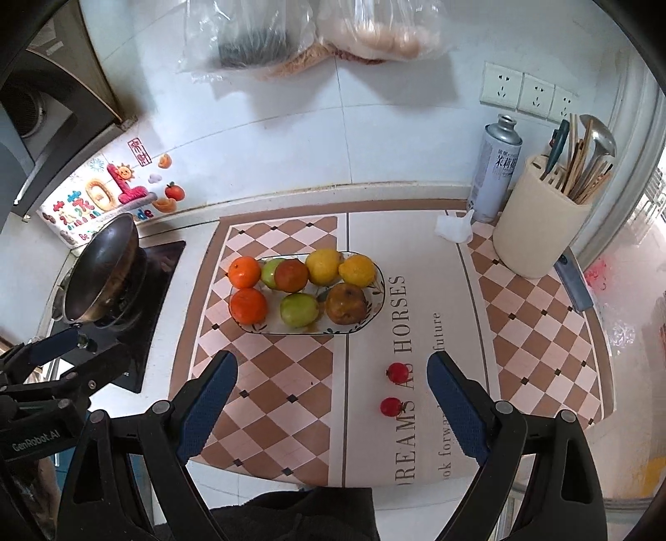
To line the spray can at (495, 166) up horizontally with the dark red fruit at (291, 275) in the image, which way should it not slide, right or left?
right

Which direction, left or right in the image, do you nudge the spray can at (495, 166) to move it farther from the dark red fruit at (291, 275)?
right

